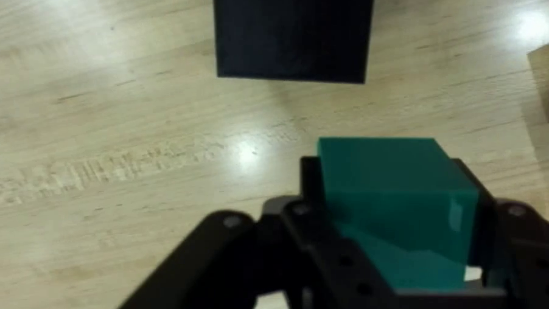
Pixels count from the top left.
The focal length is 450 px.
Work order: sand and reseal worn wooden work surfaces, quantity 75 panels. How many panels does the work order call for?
75 panels
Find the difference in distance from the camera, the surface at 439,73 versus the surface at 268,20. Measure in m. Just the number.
0.077
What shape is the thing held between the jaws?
Block-shaped, like a cube
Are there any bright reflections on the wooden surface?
Yes, there are glare spots where light reflects off the wood.
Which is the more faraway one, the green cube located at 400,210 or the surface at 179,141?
surface at 179,141
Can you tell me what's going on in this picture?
A black gripper is holding a green block above a light wooden surface, with a flat black shape lying nearby.
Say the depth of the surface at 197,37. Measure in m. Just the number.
0.266
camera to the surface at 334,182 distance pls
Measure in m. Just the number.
0.136
